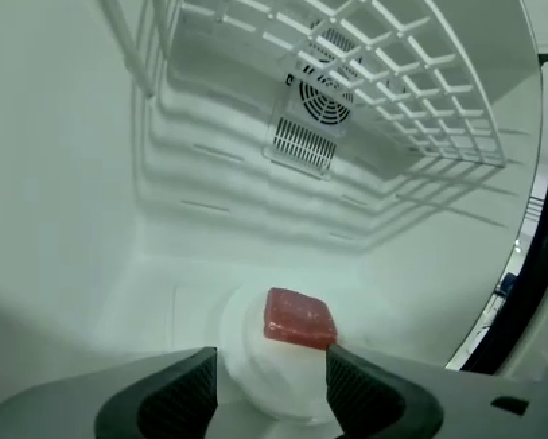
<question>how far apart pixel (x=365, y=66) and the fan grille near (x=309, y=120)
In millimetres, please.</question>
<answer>Approximately 140mm.</answer>
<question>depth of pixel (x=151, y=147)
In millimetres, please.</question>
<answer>Approximately 174mm.</answer>
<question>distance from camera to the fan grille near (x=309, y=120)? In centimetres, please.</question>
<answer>Approximately 23.5cm.</answer>
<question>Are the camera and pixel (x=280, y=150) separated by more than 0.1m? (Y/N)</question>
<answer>Y.</answer>
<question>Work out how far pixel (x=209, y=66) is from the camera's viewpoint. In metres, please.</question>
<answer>Approximately 0.180m.</answer>
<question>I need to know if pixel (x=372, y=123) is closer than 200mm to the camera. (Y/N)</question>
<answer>N.</answer>
